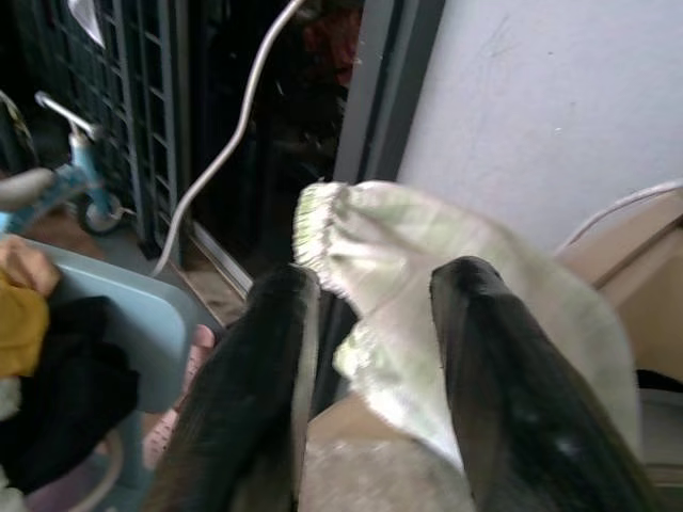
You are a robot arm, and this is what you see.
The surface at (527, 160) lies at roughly twenty inches from the camera.
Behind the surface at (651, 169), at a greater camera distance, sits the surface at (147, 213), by thirty-nine inches.
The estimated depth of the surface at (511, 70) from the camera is twenty inches.
